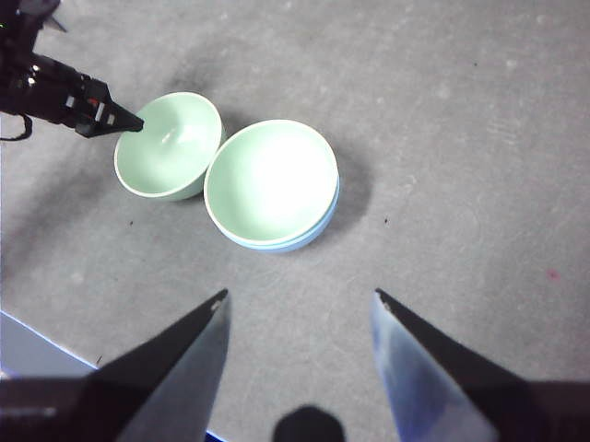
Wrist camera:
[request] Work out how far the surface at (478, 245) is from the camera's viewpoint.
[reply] 40.6 centimeters
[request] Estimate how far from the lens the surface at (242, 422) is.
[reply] 37.7 centimeters
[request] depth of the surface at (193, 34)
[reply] 63.9 centimeters
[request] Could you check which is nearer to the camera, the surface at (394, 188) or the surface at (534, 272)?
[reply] the surface at (534, 272)
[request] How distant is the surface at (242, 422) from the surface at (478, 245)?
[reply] 27.7 centimeters
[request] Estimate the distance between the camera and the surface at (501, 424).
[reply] 6.5 centimeters
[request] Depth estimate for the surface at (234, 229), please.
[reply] 40.8 centimeters
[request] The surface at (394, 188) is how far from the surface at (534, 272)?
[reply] 15.6 centimeters
